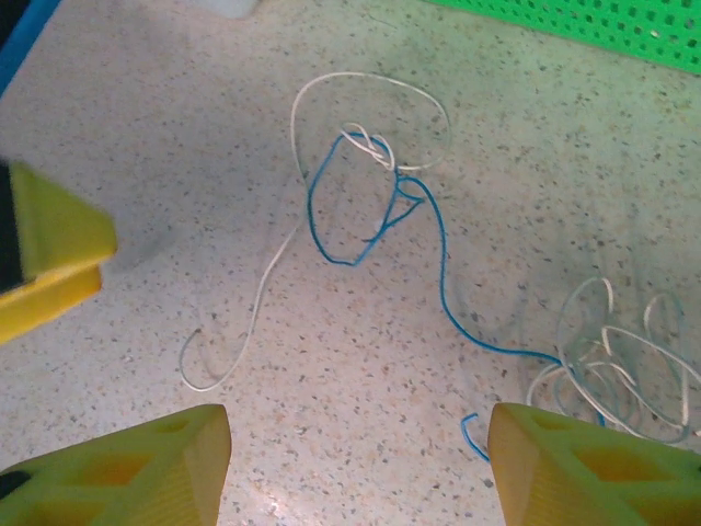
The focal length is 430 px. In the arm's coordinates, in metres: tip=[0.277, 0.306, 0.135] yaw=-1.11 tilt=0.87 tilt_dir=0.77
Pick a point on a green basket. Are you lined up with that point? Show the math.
Green basket: pixel (651, 30)
Going straight down, the gripper lands at: (447, 425)
Offset right in the picture ≈ 0.108 m
Offset up in the picture ≈ 0.161 m
Picture right, in the arm's axes = (cos(yaw), sin(yaw)) = (cos(-1.11), sin(-1.11)) = (0.445, -0.896)
Picture up, in the arm's axes = (-sin(yaw), cos(yaw)) = (0.896, 0.445)
Move = offset right × picture right + offset up × picture up = 0.108 × (0.445, -0.896) + 0.161 × (0.896, 0.445) = (0.192, -0.025) m
New position = tip + move = (0.277, 0.306) + (0.192, -0.025) = (0.469, 0.281) m
Distance to move = √(0.192² + (-0.025)²) = 0.194 m
Lined up (within 0.02 m)? 0.194 ≥ 0.02, so no
